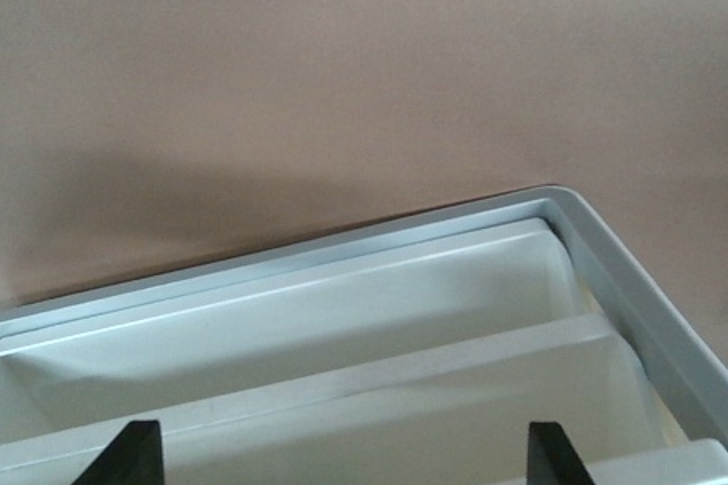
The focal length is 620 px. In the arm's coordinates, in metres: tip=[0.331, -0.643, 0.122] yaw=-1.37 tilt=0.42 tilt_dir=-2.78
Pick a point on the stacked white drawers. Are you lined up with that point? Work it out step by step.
Stacked white drawers: pixel (300, 392)
Spot straight below the gripper: (338, 226)
Error right in the image ≈ -0.016 m
Error up in the image ≈ -0.019 m
Image right, in the arm's axes = (cos(yaw), sin(yaw)) = (cos(-1.37), sin(-1.37)) = (0.199, -0.980)
Image up, in the arm's axes = (-sin(yaw), cos(yaw)) = (0.980, 0.199)
Move = error right × image right + error up × image up = -0.016 × (0.199, -0.980) + (-0.019) × (0.980, 0.199) = (-0.022, 0.012) m
Goal = tip + move = (0.331, -0.643) + (-0.022, 0.012) = (0.309, -0.631) m
Length of the move = √((-0.022)² + 0.012²) = 0.025 m
Lined up (within 0.02 m)? 0.025 ≥ 0.02, so no
